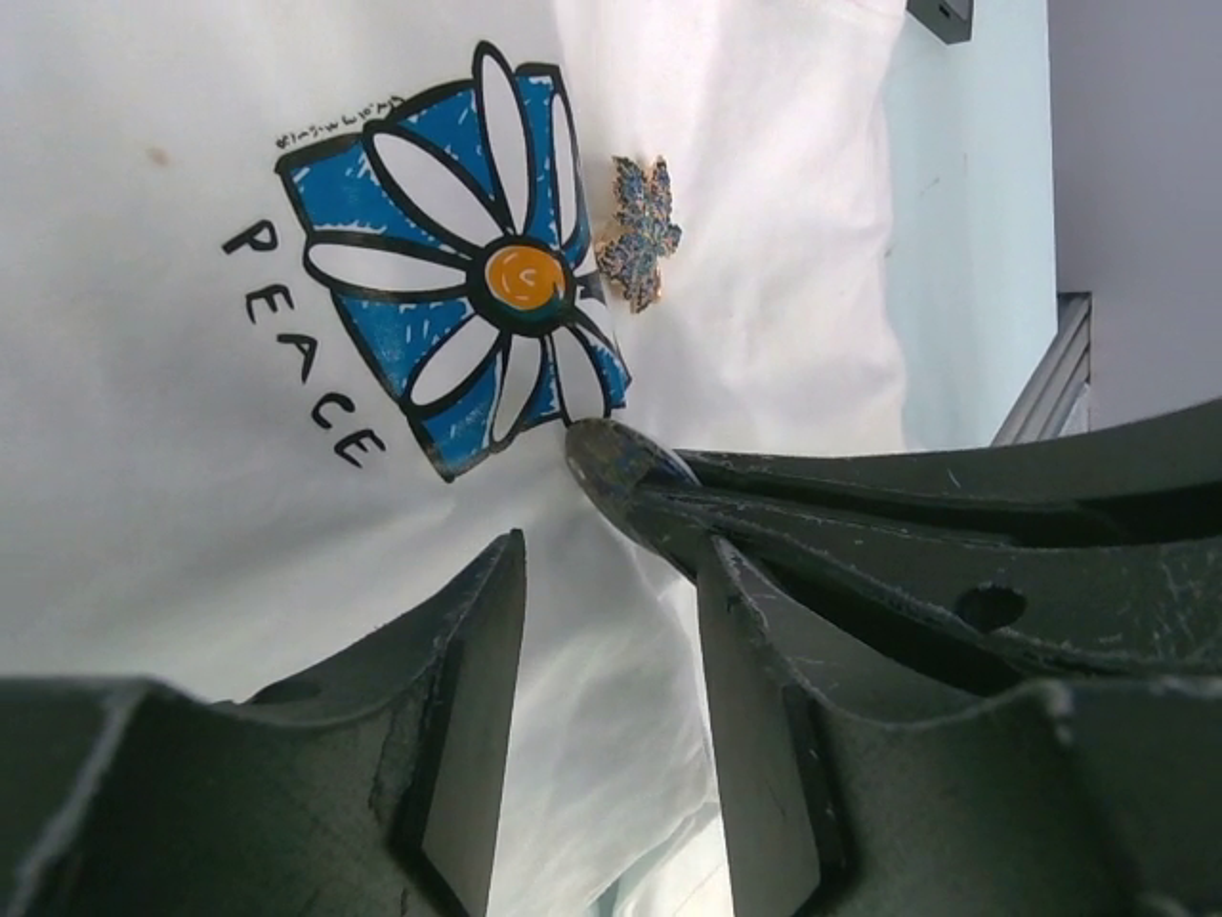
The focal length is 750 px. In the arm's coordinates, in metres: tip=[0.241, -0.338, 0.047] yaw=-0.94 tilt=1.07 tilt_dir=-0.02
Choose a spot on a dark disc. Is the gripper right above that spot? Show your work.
Dark disc: at (615, 455)
Where the gripper would land: (608, 552)
Offset right in the picture: about 0.014 m
Offset up in the picture: about 0.017 m
Picture right, in the arm's axes = (cos(yaw), sin(yaw)) = (cos(-0.94), sin(-0.94)) = (0.590, -0.808)
Picture up, in the arm's axes = (-sin(yaw), cos(yaw)) = (0.808, 0.590)
Move = offset right * picture right + offset up * picture up = 0.014 * (0.590, -0.808) + 0.017 * (0.808, 0.590) = (0.022, -0.001) m
Goal = tip + move = (0.241, -0.338) + (0.022, -0.001) = (0.263, -0.339) m
Distance to move = sqrt(0.022^2 + (-0.001)^2) = 0.022 m
Lined up (within 0.02 m)? 0.022 >= 0.02, so no
